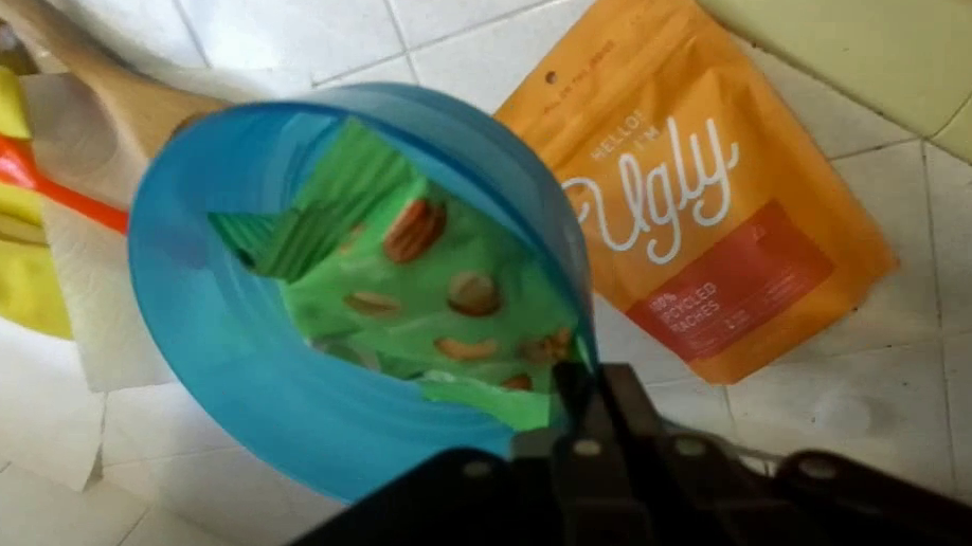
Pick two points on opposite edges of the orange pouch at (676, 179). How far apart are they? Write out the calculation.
True size: about 18.2 cm
Edge pixels: (564, 37), (803, 340)
Size in pixels = sqrt((803 - 564)^2 + (340 - 37)^2) = 386 px
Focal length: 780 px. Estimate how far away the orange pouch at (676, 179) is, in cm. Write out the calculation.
Distance = focal length * true size / size in pixels = 780 * 18.2 / 386 = 36.8 cm
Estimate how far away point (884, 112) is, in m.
0.349
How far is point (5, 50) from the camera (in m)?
0.440
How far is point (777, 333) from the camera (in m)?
0.371
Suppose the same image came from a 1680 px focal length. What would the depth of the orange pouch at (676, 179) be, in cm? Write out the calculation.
Distance = focal length * true size / size in pixels = 1680 * 18.2 / 386 = 79.2 cm
